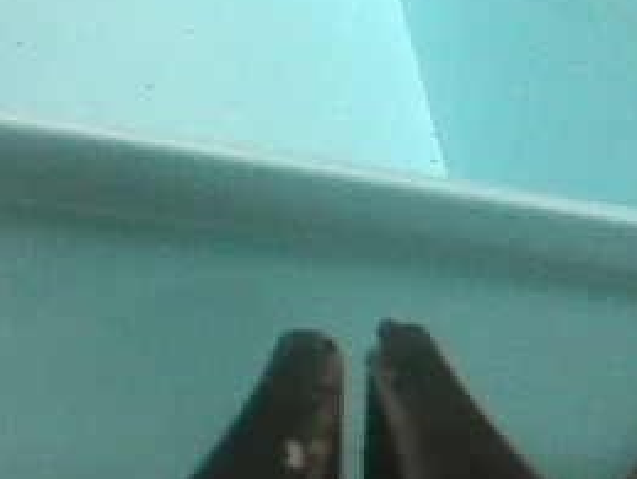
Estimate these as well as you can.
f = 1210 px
Give me the depth of pixel (628, 163).
A: 5.2 inches
B: 10.0 inches
C: 2.7 inches
B: 10.0 inches
Depth reading at pixel (311, 313)?
A: 13.1 inches
B: 7.6 inches
B: 7.6 inches
What is the distance between pixel (404, 453) and pixel (207, 367), measured point to point?
A: 7.3 inches
B: 4.5 inches
C: 1.7 inches
D: 2.8 inches
B: 4.5 inches
How much greater is the camera distance to pixel (207, 367) than to pixel (111, 185)?
A: 0.6 inches
B: 1.0 inches
B: 1.0 inches
Estimate, in the real 3D scene, the distance from pixel (279, 23) to pixel (628, 163).
A: 13.6 inches
B: 7.4 inches
B: 7.4 inches
From the camera, how far is pixel (279, 23)?
A: 30.6 inches
B: 57.1 inches
C: 106.7 inches
D: 16.4 inches
D: 16.4 inches
